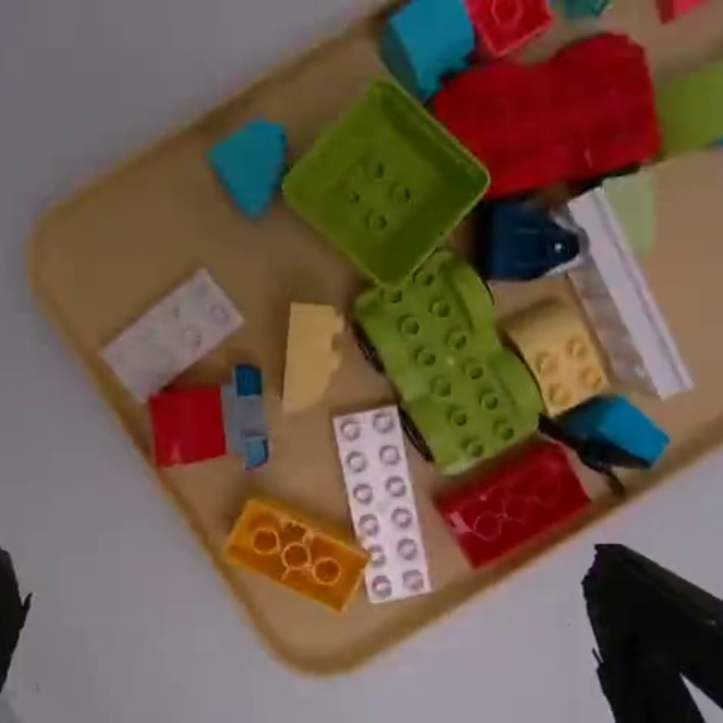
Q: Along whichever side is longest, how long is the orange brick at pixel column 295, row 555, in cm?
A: around 7 cm
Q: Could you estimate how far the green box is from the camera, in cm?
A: around 26 cm
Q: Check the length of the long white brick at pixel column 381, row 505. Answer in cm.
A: around 10 cm
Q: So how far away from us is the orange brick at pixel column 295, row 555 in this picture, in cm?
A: around 28 cm
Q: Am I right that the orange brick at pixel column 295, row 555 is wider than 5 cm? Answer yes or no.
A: no
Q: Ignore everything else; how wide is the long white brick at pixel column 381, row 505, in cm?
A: around 3 cm
